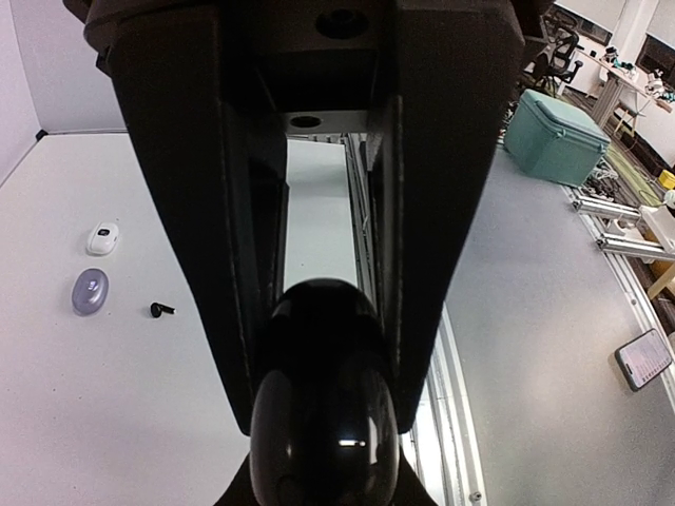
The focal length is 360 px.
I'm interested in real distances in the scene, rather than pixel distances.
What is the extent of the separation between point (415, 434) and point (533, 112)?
708mm

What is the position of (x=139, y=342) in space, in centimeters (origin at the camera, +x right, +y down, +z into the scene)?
(-22.5, 11.4, 37.8)

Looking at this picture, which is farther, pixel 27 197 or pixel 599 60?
pixel 599 60

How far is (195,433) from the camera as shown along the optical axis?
32.1 centimetres

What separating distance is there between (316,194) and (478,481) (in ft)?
1.585

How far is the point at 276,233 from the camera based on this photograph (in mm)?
91

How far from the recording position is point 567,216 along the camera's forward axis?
2.169 ft

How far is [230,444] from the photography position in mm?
321

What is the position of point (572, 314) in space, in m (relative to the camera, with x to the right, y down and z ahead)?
(0.397, 0.110, 0.483)

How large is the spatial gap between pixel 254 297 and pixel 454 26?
0.055 meters

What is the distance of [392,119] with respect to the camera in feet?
0.147

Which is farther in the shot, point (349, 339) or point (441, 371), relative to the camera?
point (441, 371)

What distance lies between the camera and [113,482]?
26.6 cm

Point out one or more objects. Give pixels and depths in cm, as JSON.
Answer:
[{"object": "greyish-lilac case", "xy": [92, 290], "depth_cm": 38.7}, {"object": "black earbud", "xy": [161, 309], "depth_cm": 40.9}, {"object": "glossy black pebble-like charging case", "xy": [325, 390], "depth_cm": 5.4}, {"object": "white case", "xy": [100, 238], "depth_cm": 44.8}]

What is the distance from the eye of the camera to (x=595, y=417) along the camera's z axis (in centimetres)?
36.4

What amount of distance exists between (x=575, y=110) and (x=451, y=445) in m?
0.823

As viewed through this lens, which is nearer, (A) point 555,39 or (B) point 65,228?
(B) point 65,228

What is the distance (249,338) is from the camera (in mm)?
60
